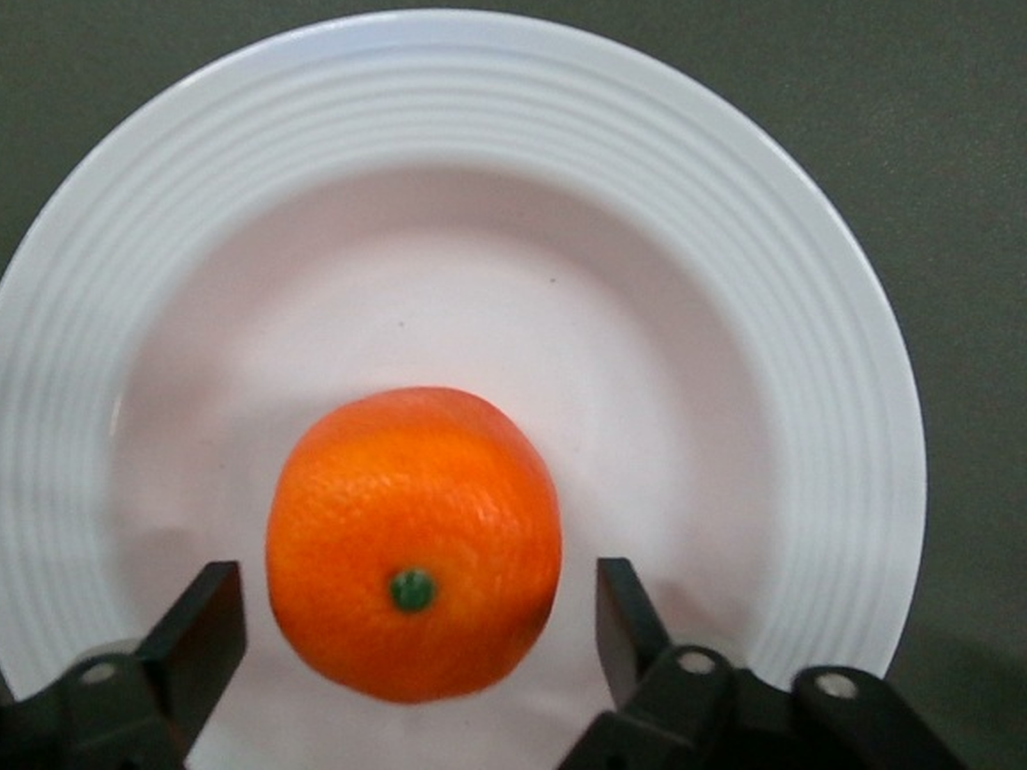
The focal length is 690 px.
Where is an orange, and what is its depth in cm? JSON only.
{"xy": [414, 542], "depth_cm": 12.8}
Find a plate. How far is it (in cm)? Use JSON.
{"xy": [424, 132], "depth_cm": 15.3}
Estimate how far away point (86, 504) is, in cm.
16.6
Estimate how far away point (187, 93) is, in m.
0.149
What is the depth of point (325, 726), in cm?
17.8
